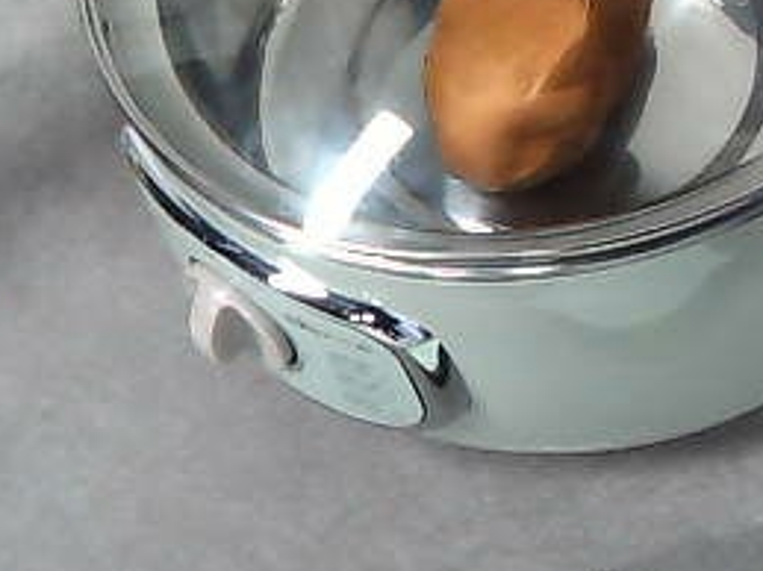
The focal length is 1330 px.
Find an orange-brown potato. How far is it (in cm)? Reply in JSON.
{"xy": [537, 42], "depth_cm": 36.1}
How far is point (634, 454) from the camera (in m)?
0.41
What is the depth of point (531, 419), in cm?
35.8
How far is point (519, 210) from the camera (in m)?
0.40
